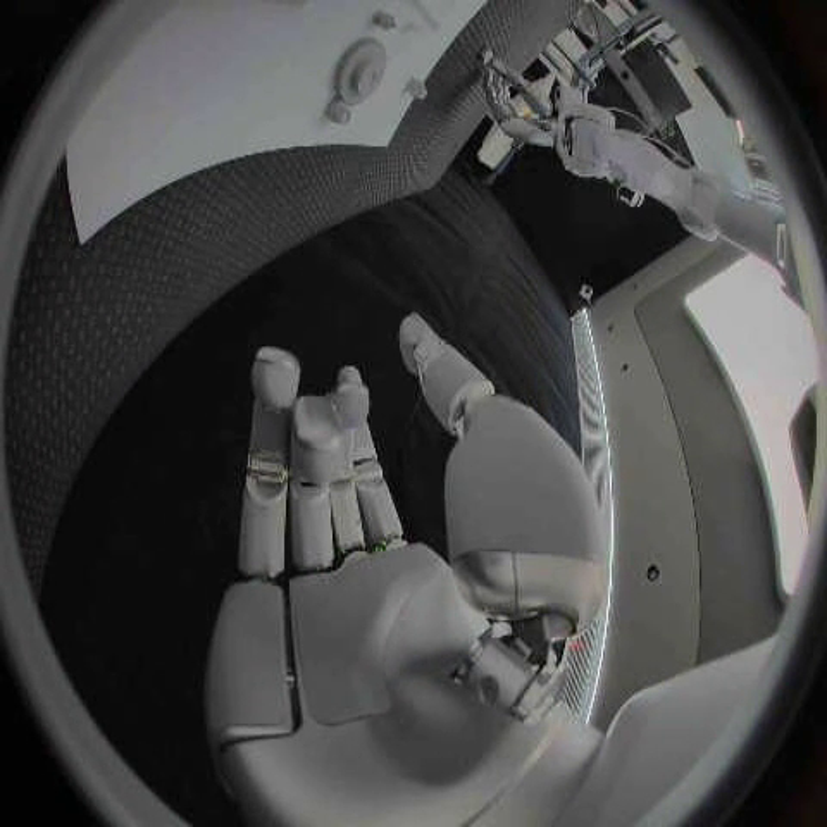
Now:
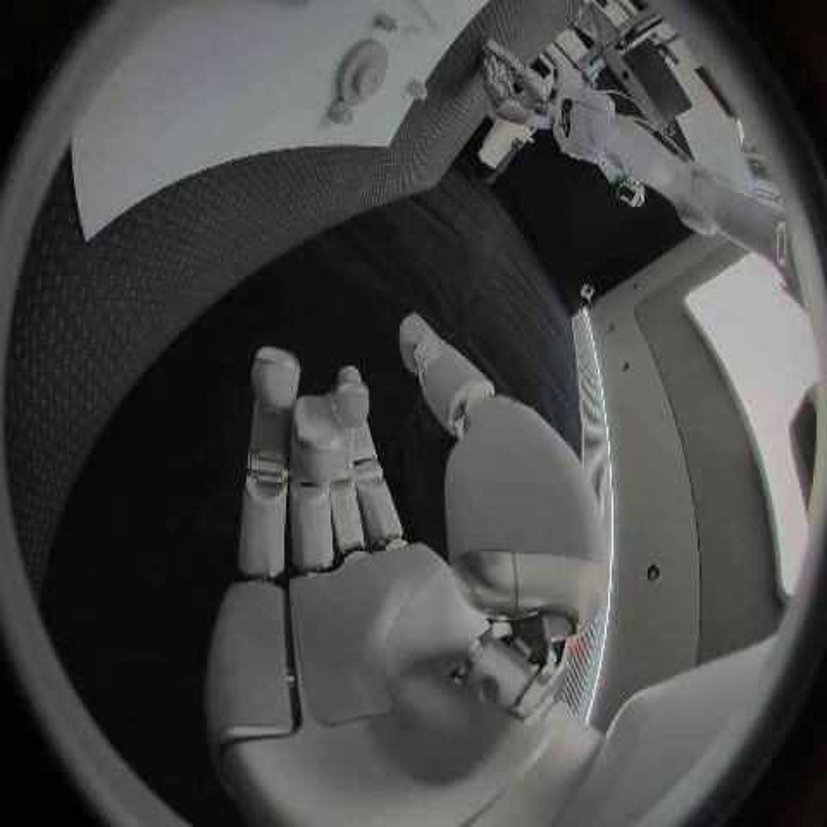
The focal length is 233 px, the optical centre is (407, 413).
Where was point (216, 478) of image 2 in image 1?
[215, 478]
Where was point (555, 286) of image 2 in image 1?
[554, 287]
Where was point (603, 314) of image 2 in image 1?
[603, 314]
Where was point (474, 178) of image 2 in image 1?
[473, 178]
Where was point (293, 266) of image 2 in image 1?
[292, 266]
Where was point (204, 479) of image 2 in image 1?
[203, 479]
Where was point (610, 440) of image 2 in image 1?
[610, 443]
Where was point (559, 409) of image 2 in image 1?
[558, 409]
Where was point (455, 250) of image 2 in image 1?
[455, 250]
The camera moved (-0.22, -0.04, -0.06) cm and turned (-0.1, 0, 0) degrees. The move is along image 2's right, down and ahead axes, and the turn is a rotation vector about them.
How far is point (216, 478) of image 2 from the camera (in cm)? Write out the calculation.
Match in image 1: (215, 478)
Lens distortion: too large to triangulate
Estimated depth ≈ 39.8 cm
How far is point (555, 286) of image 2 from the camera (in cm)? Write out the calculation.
Match in image 1: (554, 287)
Lens distortion: too large to triangulate
Estimated depth ≈ 222.1 cm
